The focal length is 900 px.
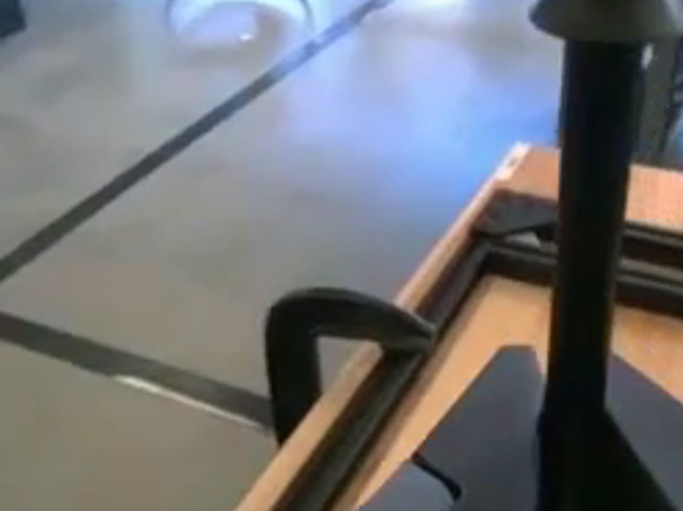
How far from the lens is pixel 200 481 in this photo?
1.690 metres

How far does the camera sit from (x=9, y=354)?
205.8cm

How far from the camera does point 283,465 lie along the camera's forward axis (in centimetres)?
47.9

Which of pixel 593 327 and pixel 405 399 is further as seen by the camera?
pixel 405 399

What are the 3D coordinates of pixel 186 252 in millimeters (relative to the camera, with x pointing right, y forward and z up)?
(-381, 2359, 8)

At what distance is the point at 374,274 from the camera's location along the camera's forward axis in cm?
221.3

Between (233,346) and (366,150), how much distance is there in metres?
0.977

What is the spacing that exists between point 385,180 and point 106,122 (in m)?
1.003

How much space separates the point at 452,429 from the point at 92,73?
3.517 m

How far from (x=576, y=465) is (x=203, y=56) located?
11.611 ft

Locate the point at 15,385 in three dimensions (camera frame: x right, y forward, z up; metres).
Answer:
(-0.660, 1.966, -0.267)

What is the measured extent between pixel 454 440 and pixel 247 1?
4.111 metres

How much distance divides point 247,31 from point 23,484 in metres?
2.393

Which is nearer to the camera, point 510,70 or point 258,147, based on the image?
point 258,147

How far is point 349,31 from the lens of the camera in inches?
144.20

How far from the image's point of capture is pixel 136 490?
1693 mm

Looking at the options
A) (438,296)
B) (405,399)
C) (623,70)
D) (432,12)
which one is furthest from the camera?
(432,12)

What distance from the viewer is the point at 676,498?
0.065 metres

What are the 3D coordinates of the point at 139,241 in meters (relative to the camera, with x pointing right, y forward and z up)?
(-0.507, 2.413, 0.037)

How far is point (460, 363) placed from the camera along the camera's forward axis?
0.549 m

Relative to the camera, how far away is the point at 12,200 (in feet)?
8.662

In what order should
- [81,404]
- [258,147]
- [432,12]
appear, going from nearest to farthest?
1. [81,404]
2. [258,147]
3. [432,12]

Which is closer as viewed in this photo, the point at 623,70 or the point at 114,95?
the point at 623,70
